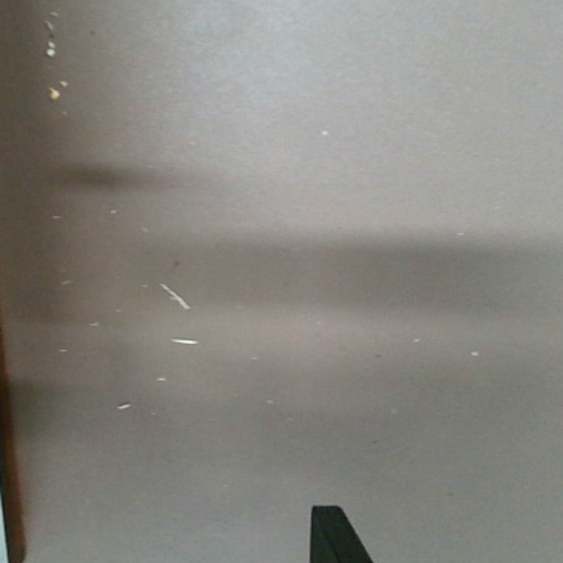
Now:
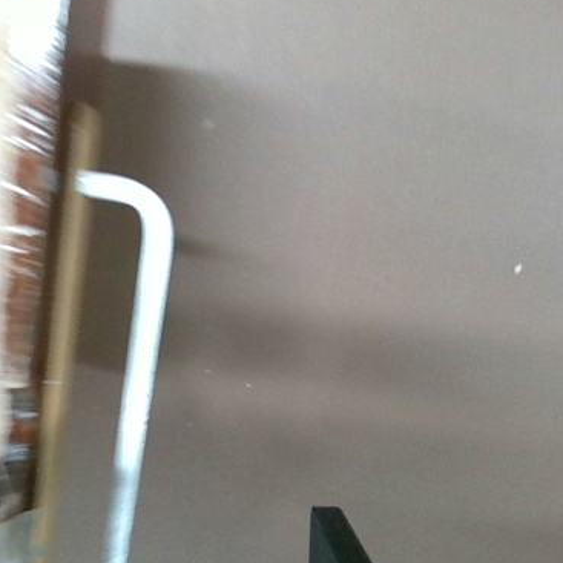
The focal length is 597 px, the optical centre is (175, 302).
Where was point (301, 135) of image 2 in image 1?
out of view
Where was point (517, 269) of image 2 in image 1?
out of view
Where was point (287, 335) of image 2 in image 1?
[532, 279]
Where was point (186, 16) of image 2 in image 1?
out of view
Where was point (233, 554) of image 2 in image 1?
out of view
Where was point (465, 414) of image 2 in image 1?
out of view
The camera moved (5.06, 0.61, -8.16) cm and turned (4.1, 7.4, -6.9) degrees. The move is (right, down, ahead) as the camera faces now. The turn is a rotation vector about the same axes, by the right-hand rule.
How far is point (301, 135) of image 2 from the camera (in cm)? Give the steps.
Same point in image 1: out of view, so can't triangulate
Estimated depth ≈ 32.2 cm
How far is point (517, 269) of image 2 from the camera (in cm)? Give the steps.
Same point in image 1: out of view, so can't triangulate
Estimated depth ≈ 32.7 cm
